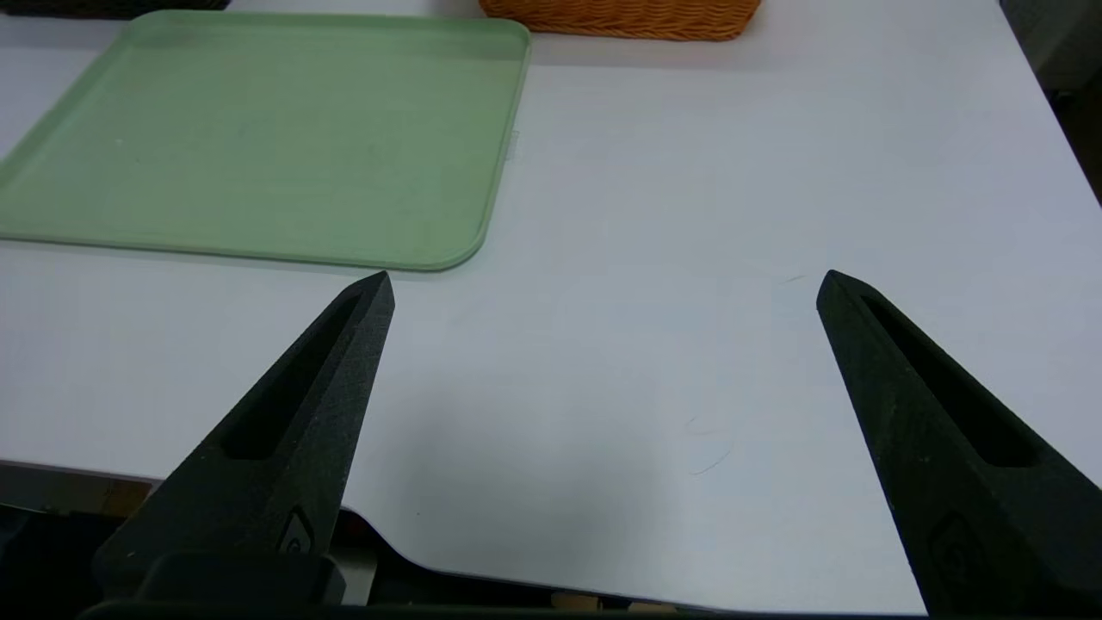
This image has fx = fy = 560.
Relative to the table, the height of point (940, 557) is 204 millimeters.
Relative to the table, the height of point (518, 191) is 0 millimeters.
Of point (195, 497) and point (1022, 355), point (1022, 355) is lower.
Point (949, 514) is 209 millimeters above the table.
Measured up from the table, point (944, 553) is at 205 millimeters.
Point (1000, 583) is 214 millimeters above the table.
